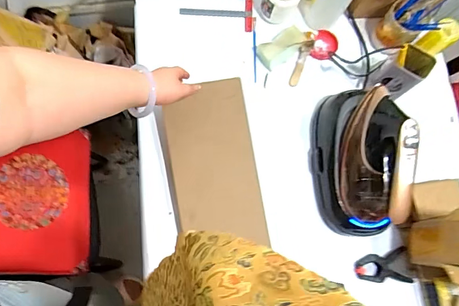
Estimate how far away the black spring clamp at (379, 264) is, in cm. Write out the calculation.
Edges: (353, 266), (409, 266)
Actual size ≈ 11.4 cm
Size in the image = 409 − 353 = 56 px
Focal length ≈ 360 px
Depth = focal length × actual size / size in the image = 360 × 11.4 / 56 = 73.3 cm
